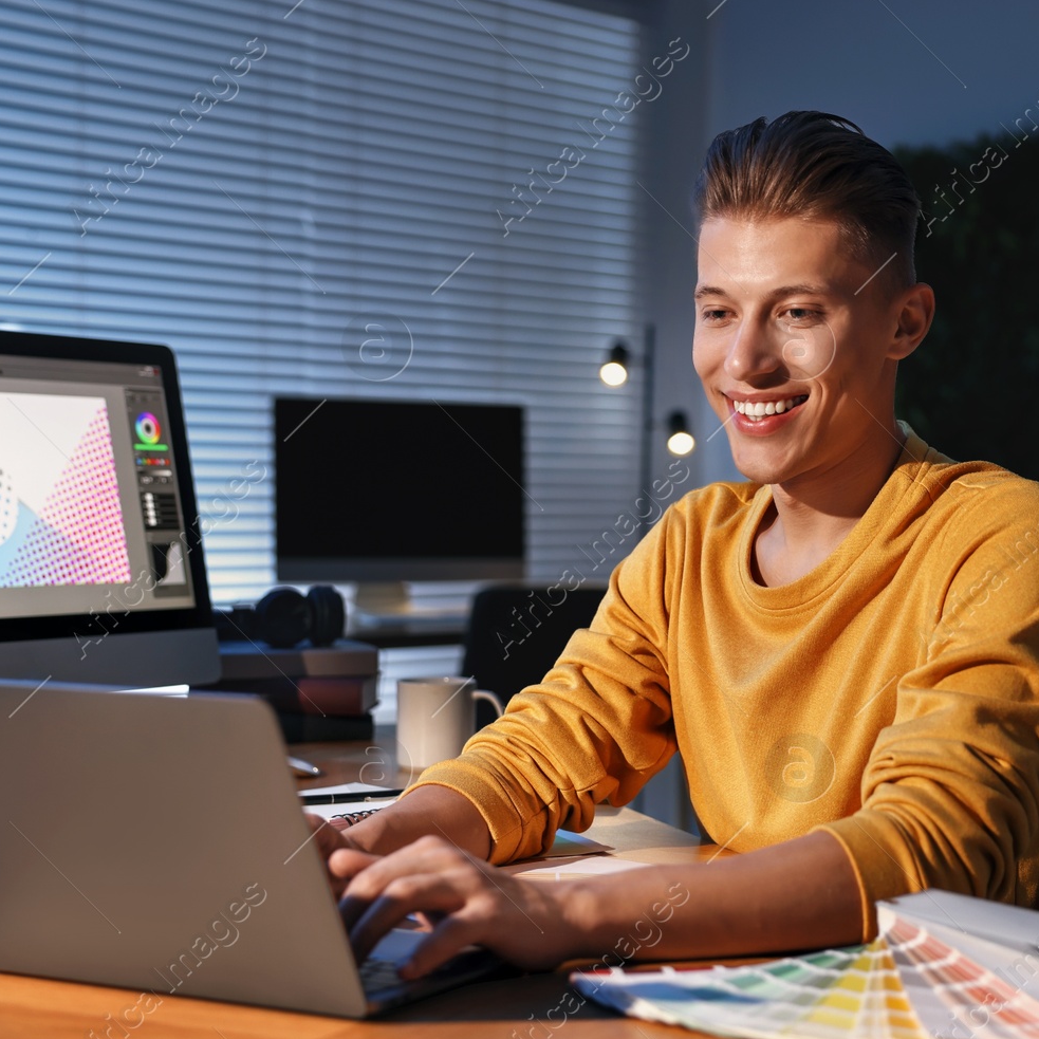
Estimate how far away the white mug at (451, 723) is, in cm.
162.2
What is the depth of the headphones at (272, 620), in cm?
191.8
